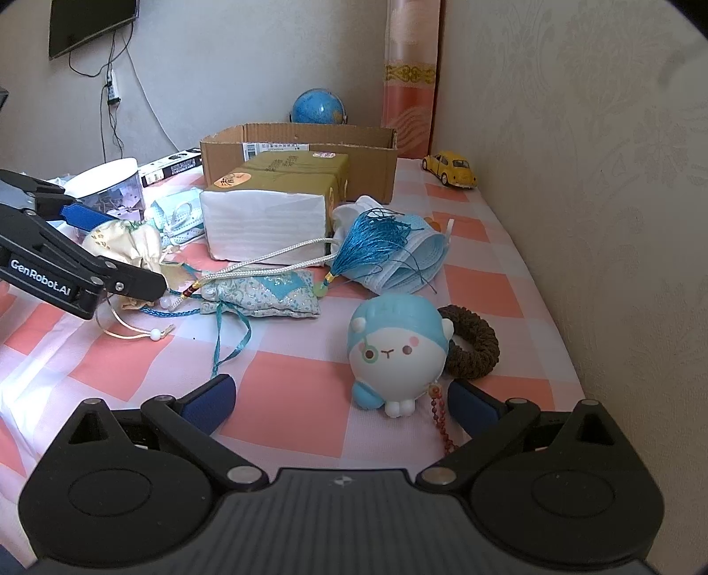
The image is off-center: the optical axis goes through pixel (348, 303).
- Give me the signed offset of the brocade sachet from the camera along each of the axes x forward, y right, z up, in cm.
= [18.6, -4.7, 0.4]
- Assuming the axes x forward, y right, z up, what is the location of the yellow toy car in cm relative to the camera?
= [42.1, 15.4, 18.6]
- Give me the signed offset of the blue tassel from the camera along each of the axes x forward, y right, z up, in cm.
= [20.4, 2.2, 4.0]
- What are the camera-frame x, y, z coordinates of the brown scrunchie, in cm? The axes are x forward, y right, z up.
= [16.6, 7.3, -2.4]
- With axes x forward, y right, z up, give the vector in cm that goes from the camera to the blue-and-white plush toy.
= [12.9, 2.1, -1.8]
